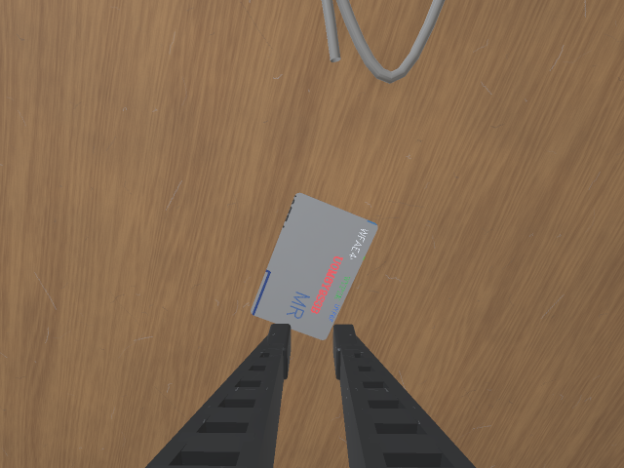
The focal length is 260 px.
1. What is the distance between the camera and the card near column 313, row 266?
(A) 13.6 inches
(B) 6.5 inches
B
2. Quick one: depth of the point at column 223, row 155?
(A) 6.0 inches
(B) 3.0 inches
A
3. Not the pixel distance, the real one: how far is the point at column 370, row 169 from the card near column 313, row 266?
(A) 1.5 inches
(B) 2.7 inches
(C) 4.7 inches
B
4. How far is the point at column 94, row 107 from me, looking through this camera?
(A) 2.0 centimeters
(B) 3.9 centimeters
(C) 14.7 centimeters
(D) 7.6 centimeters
C
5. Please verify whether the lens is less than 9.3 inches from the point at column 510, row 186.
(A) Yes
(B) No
A
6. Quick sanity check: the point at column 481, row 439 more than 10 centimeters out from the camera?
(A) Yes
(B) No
A
